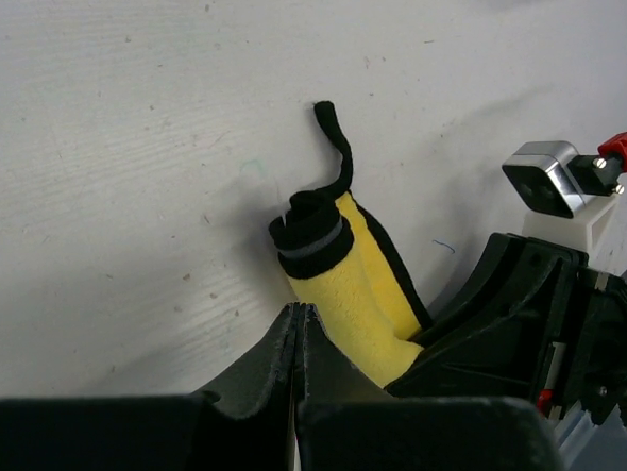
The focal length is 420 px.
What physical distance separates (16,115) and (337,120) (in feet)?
0.509

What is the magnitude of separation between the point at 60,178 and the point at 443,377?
21.4 centimetres

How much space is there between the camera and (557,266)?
0.702 feet

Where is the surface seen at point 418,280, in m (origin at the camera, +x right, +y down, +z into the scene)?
(0.070, 0.030, 0.276)

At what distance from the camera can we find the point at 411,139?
27.7 cm

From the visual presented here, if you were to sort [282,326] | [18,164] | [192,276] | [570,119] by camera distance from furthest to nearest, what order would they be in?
[570,119] → [192,276] → [18,164] → [282,326]

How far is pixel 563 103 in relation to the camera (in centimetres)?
38.1

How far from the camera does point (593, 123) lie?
41.1cm

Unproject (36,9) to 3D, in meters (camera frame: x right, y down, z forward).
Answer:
(-0.113, -0.092, 0.171)

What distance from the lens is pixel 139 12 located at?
191 mm

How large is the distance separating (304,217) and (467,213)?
15.6 centimetres

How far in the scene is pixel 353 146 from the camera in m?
0.251

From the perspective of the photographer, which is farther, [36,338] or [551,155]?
[551,155]

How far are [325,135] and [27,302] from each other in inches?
6.53

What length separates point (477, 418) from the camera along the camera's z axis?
1.26 inches

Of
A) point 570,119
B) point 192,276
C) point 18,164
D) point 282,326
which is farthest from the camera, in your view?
point 570,119

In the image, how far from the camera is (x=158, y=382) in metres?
0.190

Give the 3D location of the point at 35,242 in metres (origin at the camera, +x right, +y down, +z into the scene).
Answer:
(-0.112, 0.003, 0.168)

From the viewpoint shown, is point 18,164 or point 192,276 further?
point 192,276

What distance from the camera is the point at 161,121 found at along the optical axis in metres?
0.194

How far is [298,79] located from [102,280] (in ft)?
0.476

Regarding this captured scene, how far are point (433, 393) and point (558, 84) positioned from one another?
0.316 m
